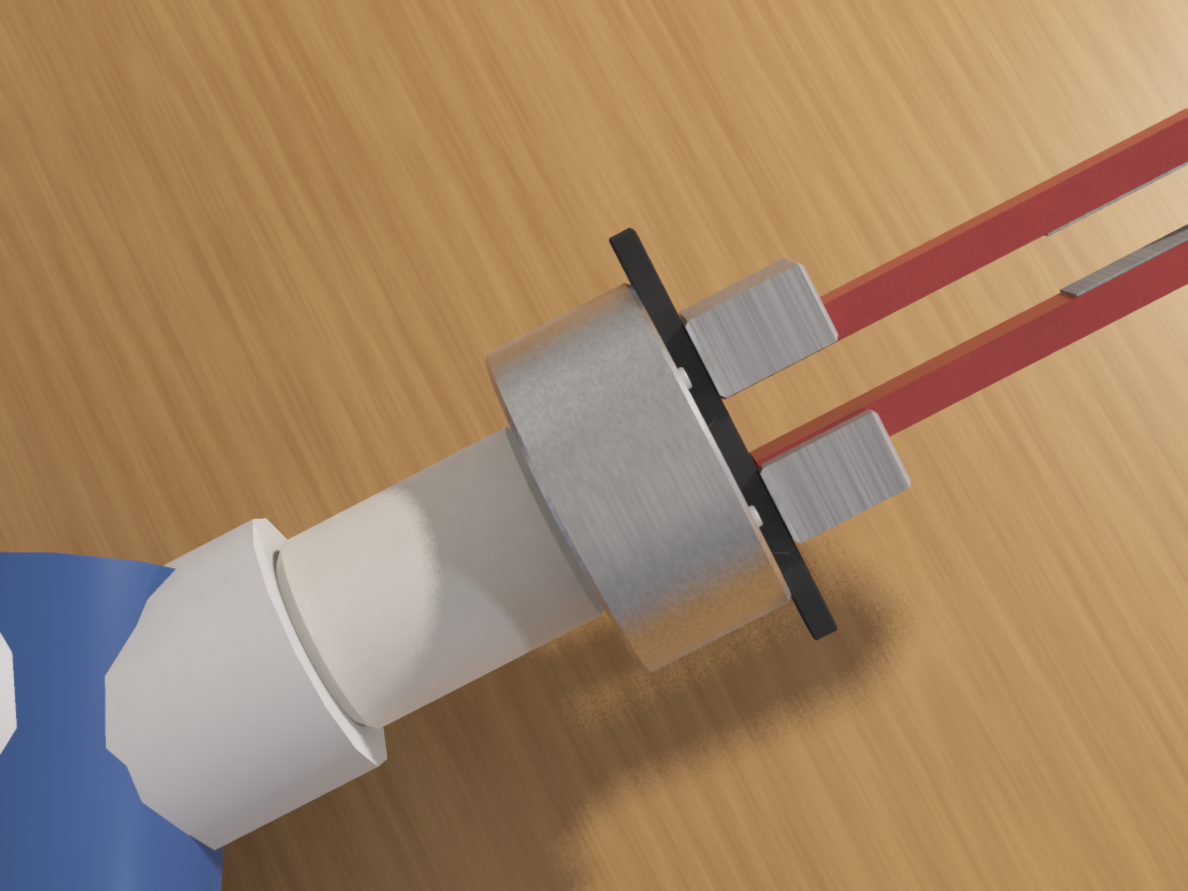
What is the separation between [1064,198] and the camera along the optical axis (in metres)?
0.46

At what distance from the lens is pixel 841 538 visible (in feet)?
1.84

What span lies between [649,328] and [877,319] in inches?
2.12

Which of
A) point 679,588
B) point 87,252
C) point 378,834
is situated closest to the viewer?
point 679,588

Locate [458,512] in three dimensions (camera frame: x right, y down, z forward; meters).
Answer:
(-0.029, 0.014, 0.455)

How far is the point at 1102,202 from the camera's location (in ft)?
1.51

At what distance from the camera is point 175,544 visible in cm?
56.2

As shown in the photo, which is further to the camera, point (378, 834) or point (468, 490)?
point (378, 834)

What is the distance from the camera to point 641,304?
17.82 inches

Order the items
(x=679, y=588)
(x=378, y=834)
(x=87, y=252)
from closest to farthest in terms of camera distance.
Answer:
(x=679, y=588), (x=378, y=834), (x=87, y=252)

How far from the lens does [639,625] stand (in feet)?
1.46

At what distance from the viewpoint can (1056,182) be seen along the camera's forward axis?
46.3cm

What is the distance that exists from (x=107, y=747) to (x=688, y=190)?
233 millimetres

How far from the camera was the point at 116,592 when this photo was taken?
45.6 centimetres

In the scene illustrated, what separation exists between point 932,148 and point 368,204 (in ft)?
0.52

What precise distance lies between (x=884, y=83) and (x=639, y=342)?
18.6 centimetres

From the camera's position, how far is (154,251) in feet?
1.92

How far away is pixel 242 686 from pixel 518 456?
76 millimetres

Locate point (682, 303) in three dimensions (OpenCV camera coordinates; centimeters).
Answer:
(2.4, -3.9, 57.8)

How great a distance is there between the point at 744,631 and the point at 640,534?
0.13m

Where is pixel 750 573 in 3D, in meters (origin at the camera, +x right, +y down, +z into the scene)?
(0.033, 0.027, 0.445)

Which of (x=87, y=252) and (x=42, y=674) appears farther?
(x=87, y=252)

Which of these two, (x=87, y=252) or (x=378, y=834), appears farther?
(x=87, y=252)
